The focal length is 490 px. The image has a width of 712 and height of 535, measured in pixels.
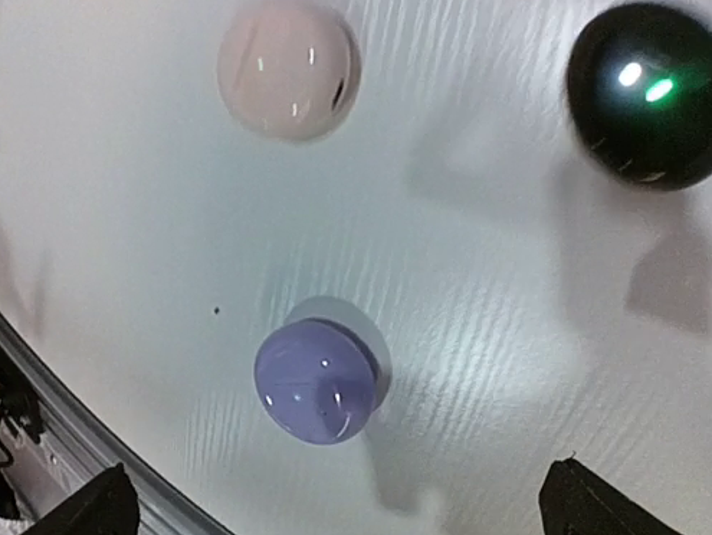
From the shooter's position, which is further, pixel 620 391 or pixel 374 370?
pixel 374 370

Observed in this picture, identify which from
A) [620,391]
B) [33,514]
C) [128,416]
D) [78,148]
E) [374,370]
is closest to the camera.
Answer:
[620,391]

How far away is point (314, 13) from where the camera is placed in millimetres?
138

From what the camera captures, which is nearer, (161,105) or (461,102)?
(461,102)

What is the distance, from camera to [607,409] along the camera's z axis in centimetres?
14.4

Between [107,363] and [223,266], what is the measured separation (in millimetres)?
140

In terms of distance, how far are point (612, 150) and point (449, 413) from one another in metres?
0.108

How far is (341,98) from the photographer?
0.497ft

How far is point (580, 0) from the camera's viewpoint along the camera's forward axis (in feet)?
0.380

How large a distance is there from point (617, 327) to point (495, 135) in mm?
70

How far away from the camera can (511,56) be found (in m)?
0.131

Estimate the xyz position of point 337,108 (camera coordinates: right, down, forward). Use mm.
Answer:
(-6, -52, 154)

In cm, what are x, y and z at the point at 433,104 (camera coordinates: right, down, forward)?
(2.4, -5.1, 14.6)

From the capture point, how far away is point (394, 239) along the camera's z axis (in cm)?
16.5

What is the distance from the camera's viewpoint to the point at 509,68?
13.2 cm

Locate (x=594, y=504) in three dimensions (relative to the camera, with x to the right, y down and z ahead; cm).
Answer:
(4.4, 4.4, 7.6)

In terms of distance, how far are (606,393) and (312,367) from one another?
0.102 metres

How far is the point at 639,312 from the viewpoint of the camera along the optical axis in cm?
13.2

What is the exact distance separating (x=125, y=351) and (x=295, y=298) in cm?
13.8

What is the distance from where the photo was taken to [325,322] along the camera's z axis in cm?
18.2

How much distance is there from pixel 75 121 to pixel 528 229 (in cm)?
24.2

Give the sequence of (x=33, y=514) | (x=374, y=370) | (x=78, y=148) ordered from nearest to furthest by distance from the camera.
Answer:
(x=374, y=370) < (x=78, y=148) < (x=33, y=514)

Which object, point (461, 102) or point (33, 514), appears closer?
point (461, 102)
